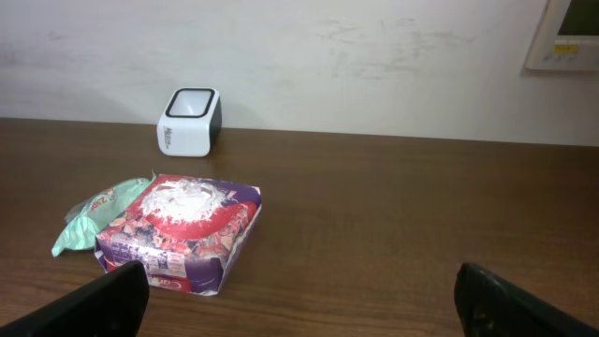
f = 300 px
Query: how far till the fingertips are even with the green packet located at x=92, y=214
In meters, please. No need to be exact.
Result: 0.20 m
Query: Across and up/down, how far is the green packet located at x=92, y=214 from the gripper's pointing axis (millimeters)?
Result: Left 222 mm, down 110 mm
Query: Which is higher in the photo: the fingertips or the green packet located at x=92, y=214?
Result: The green packet located at x=92, y=214
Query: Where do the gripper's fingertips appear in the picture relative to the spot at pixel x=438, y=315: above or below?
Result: Above
